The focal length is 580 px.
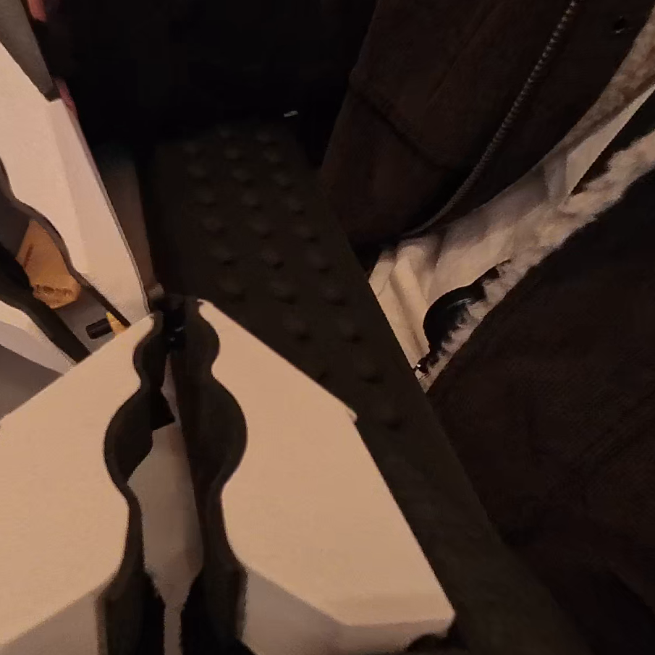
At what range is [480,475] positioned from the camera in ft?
0.790

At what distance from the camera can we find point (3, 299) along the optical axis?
13.7cm

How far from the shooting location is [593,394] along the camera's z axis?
0.714ft

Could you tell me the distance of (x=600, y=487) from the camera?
22.1 centimetres

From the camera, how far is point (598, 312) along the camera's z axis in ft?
0.715
